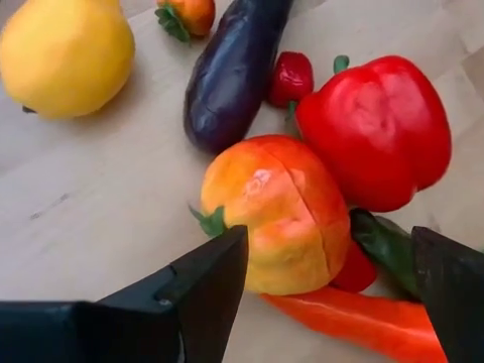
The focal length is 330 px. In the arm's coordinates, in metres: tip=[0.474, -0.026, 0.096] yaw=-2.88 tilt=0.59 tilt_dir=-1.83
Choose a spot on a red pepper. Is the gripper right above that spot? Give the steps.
Red pepper: at (377, 125)
Spot straight below the gripper: (295, 240)
Offset right in the picture ≈ 0.042 m
Offset up in the picture ≈ 0.053 m
Picture right, in the arm's axes = (cos(yaw), sin(yaw)) = (cos(-2.88), sin(-2.88)) = (-0.966, -0.259)
Picture up, in the arm's axes = (-sin(yaw), cos(yaw)) = (0.259, -0.966)
Move = offset right * picture right + offset up * picture up = 0.042 * (-0.966, -0.259) + 0.053 * (0.259, -0.966) = (-0.027, -0.062) m
Goal = tip + move = (0.474, -0.026) + (-0.027, -0.062) = (0.447, -0.088) m
Length of the move = sqrt((-0.027)^2 + (-0.062)^2) = 0.068 m
Lined up (within 0.02 m)? 0.068 >= 0.02, so no
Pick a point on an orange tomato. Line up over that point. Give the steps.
Orange tomato: at (271, 222)
Spot straight below the gripper: (295, 240)
Offset right in the picture ≈ -0.008 m
Offset up in the picture ≈ 0.007 m
Picture right, in the arm's axes = (cos(yaw), sin(yaw)) = (cos(-2.88), sin(-2.88)) = (-0.966, -0.259)
Picture up, in the arm's axes = (-sin(yaw), cos(yaw)) = (0.259, -0.966)
Move = offset right * picture right + offset up * picture up = -0.008 * (-0.966, -0.259) + 0.007 * (0.259, -0.966) = (0.010, -0.005) m
Goal = tip + move = (0.474, -0.026) + (0.010, -0.005) = (0.484, -0.031) m
Length of the move = sqrt(0.010^2 + (-0.005)^2) = 0.011 m
Lined up already (within 0.02 m)? 0.011 < 0.02, so yes
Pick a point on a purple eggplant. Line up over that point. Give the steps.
Purple eggplant: at (231, 75)
Spot straight below the gripper: (295, 240)
Offset right in the picture ≈ -0.024 m
Offset up in the picture ≈ 0.082 m
Picture right, in the arm's axes = (cos(yaw), sin(yaw)) = (cos(-2.88), sin(-2.88)) = (-0.966, -0.259)
Picture up, in the arm's axes = (-sin(yaw), cos(yaw)) = (0.259, -0.966)
Move = offset right * picture right + offset up * picture up = -0.024 * (-0.966, -0.259) + 0.082 * (0.259, -0.966) = (0.044, -0.073) m
Goal = tip + move = (0.474, -0.026) + (0.044, -0.073) = (0.518, -0.099) m
Length of the move = sqrt(0.044^2 + (-0.073)^2) = 0.085 m
Lined up already (within 0.02 m)? 0.085 >= 0.02, so no
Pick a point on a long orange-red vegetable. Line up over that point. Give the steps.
Long orange-red vegetable: at (367, 323)
Spot straight below the gripper: (295, 240)
Offset right in the picture ≈ 0.059 m
Offset up in the picture ≈ -0.049 m
Picture right, in the arm's axes = (cos(yaw), sin(yaw)) = (cos(-2.88), sin(-2.88)) = (-0.966, -0.259)
Picture up, in the arm's axes = (-sin(yaw), cos(yaw)) = (0.259, -0.966)
Move = offset right * picture right + offset up * picture up = 0.059 * (-0.966, -0.259) + (-0.049) * (0.259, -0.966) = (-0.070, 0.032) m
Goal = tip + move = (0.474, -0.026) + (-0.070, 0.032) = (0.404, 0.006) m
Length of the move = sqrt((-0.070)^2 + 0.032^2) = 0.077 m
Lined up already (within 0.02 m)? 0.077 >= 0.02, so no
